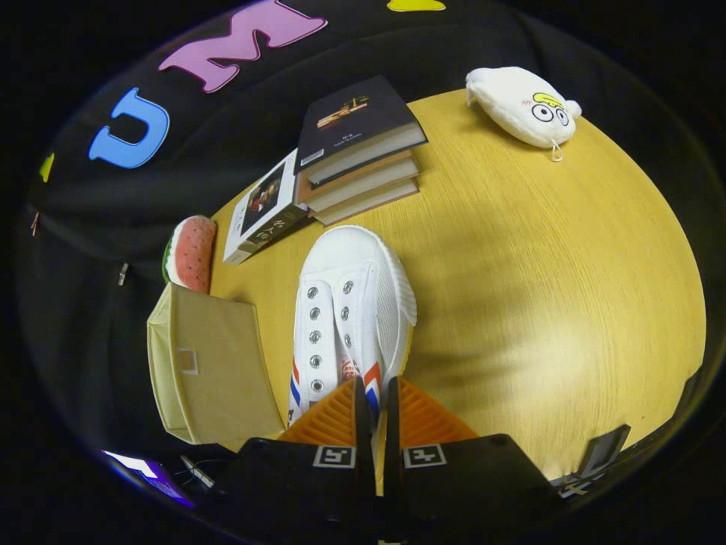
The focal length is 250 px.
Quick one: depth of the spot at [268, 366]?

Roughly 38.8 cm from the viewpoint.

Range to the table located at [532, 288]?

21.9 cm.

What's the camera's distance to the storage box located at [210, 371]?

It's roughly 29.1 cm from the lens.

